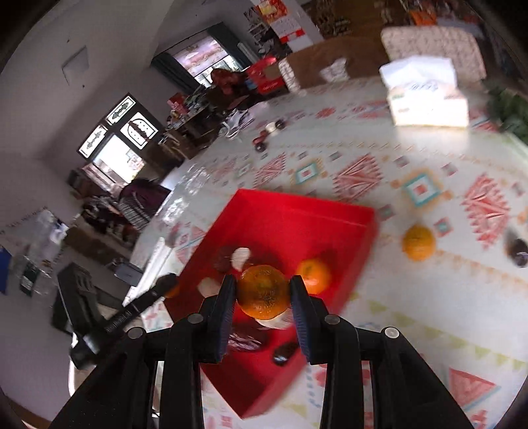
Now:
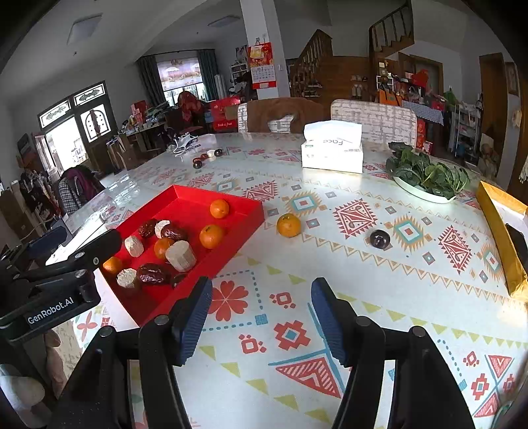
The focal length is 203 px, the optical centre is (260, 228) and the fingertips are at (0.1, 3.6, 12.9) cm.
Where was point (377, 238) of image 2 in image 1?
[521, 253]
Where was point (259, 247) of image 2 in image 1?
[382, 282]
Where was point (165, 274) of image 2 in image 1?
[260, 338]
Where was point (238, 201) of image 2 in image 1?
[336, 208]
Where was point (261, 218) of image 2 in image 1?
[375, 231]
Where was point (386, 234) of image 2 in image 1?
[524, 242]
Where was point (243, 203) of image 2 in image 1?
[344, 212]
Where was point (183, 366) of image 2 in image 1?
out of view
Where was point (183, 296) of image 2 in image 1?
[296, 376]
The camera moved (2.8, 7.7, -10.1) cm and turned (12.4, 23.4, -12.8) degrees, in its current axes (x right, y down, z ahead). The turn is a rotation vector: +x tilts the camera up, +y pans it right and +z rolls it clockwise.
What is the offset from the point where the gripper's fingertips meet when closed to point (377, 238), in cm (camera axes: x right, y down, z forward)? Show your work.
Match in image 1: (521, 253)
Lens distortion: too large to triangulate
Depth ≈ 22.6 cm
Right of the camera ≈ 14.8 cm
Down from the camera ≈ 1.3 cm
Offset = (right, down, depth) - fingertips = (14.8, 1.3, 22.6) - (0.1, 3.6, 12.9) = (14.7, -2.3, 9.7) cm
Would closing now pinch that exact spot? no
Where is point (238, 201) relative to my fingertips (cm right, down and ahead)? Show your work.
Match in image 1: (336, 208)
Lens distortion: small
Corrected for the turn = (336, 208) rotated by (-12.4, -23.4, 12.8) degrees = (248, 260)
Disparity in y = 260 - 201 = 59 px
Pixels from centre = 260 - 228 = 32 px
Depth = (focal length · move down - pixels from centre · move ahead) / disparity = (203 · 7.7 - 32 · (-10.1)) / 59 = (1563.1 - (-323.2)) / 59 = 1886.3 / 59 = 32.0 cm
Right of the camera ≈ -3.6 cm
Down from the camera ≈ -4.3 cm
Offset = (right, down, depth) - fingertips = (-3.6, -4.3, 32.0) - (0.1, 3.6, 12.9) = (-3.7, -7.9, 19.1) cm
Would closing now pinch that exact spot? no
